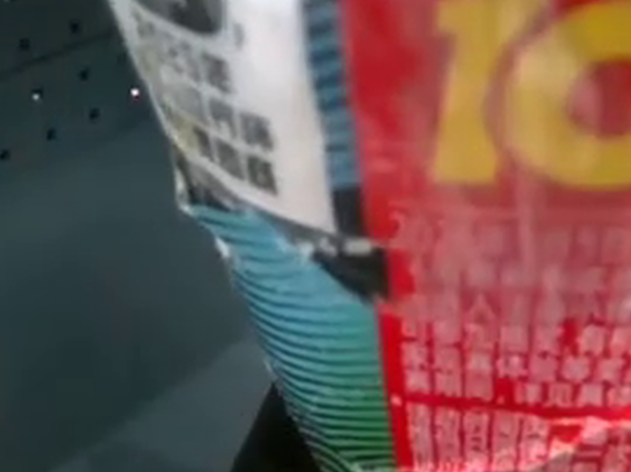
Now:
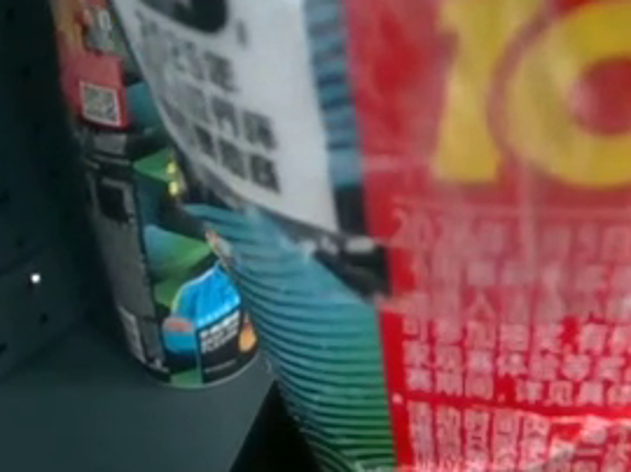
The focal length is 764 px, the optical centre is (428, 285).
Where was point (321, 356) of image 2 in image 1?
on the gripper
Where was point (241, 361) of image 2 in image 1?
hidden
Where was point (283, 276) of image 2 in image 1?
on the gripper
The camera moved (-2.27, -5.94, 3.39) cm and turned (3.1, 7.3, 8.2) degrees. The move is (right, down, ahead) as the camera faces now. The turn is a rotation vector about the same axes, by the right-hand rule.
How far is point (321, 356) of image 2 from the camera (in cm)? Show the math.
Match in image 1: it moves with the camera, so can't triangulate
Depth by eye ~ 5.9 cm
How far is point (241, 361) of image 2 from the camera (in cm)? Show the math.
Match in image 1: hidden, so can't triangulate
Depth by eye ~ 29.6 cm
